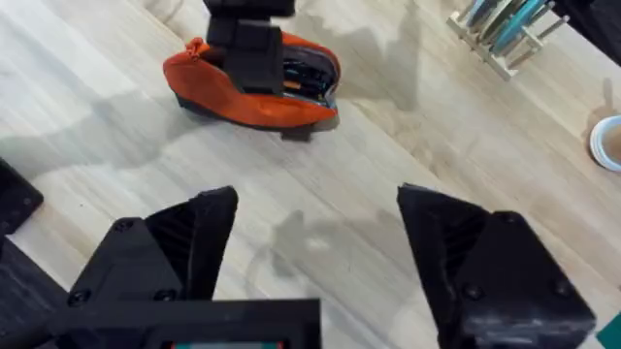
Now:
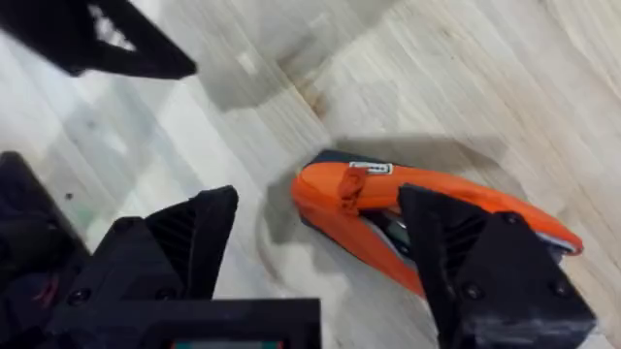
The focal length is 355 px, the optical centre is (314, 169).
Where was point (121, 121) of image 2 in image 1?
[32, 67]
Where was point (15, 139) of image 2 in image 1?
out of view
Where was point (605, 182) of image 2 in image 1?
[368, 45]
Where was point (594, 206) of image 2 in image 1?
[365, 60]
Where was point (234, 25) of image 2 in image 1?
out of view
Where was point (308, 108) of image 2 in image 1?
[173, 34]
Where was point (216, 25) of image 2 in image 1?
out of view
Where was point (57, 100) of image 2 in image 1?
out of view
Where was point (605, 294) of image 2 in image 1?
[386, 112]
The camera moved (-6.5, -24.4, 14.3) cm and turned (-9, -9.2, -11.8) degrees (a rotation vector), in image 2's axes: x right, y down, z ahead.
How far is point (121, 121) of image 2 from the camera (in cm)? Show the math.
Same point in image 1: (32, 67)
Lens distortion: small
Corrected for the turn = (32, 67) rotated by (9, 9.2, 11.8) degrees = (130, -32)
Shift in y = -32 − 121 = -153 px
Pixels from centre = -32 − 169 = -201 px
Depth = (focal length × move down − pixels from centre × move ahead) ÷ shift = (355 × (-24.4) − (-201) × 14.3) ÷ (-153) = (-8662 − (-2874.3)) ÷ (-153) = -5787.7 ÷ (-153) = 37.8 cm
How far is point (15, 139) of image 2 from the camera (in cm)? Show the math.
Same point in image 1: out of view, so can't triangulate
Depth ≈ 39.7 cm
